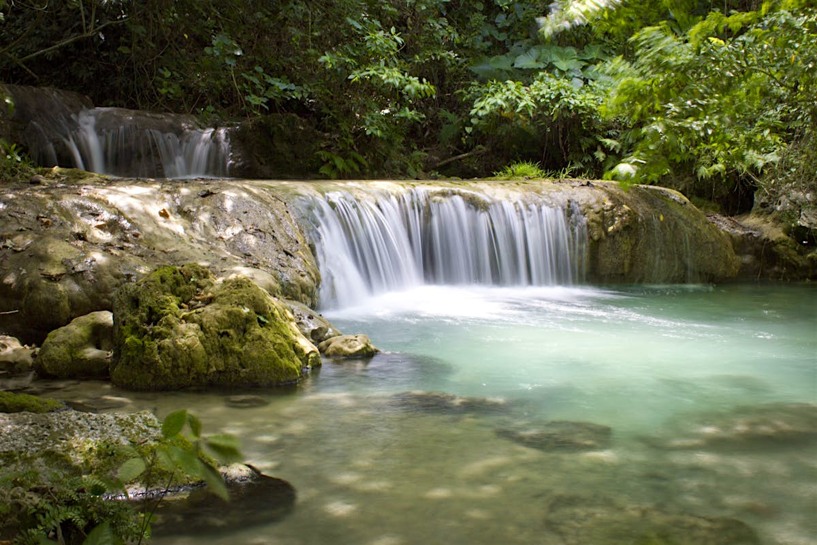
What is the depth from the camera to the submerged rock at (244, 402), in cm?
466.4
